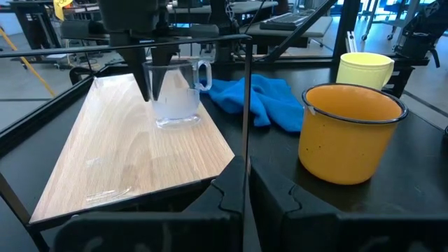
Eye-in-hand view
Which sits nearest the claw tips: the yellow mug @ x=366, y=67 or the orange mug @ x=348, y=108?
The orange mug
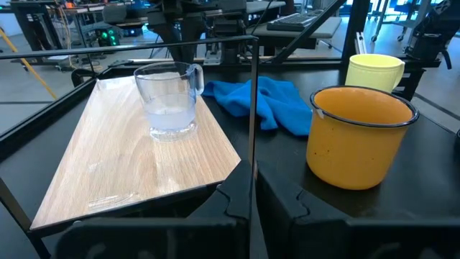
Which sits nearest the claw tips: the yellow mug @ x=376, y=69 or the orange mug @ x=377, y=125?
The orange mug
